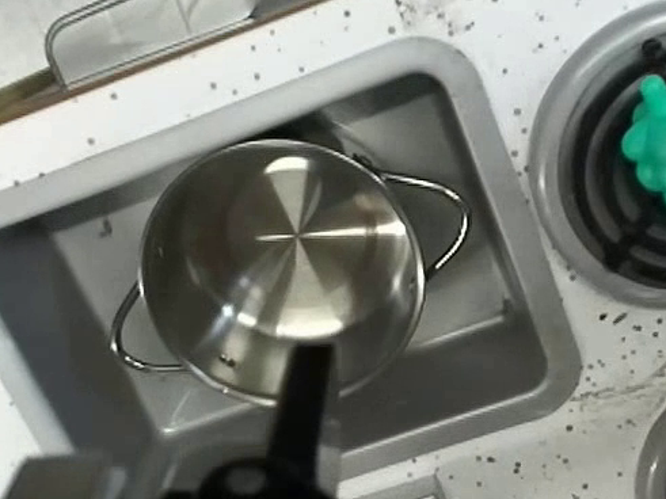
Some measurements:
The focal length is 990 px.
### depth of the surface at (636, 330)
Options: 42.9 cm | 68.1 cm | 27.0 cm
42.9 cm

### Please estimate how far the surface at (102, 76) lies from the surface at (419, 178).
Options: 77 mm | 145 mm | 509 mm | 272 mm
145 mm

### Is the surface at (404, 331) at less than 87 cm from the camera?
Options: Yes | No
Yes

